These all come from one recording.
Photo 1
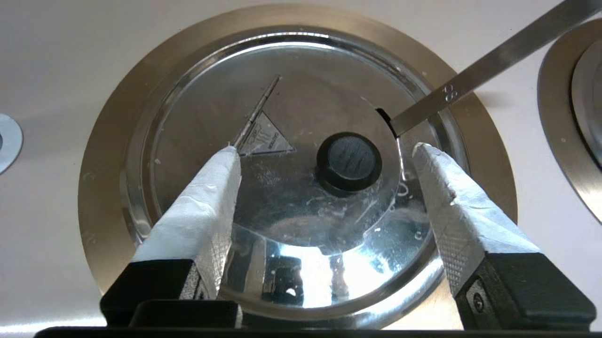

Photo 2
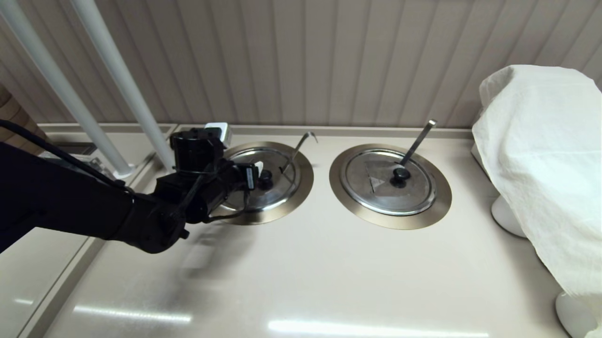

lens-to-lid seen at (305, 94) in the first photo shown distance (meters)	0.241
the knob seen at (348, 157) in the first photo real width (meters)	0.043
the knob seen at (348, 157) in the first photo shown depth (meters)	0.197
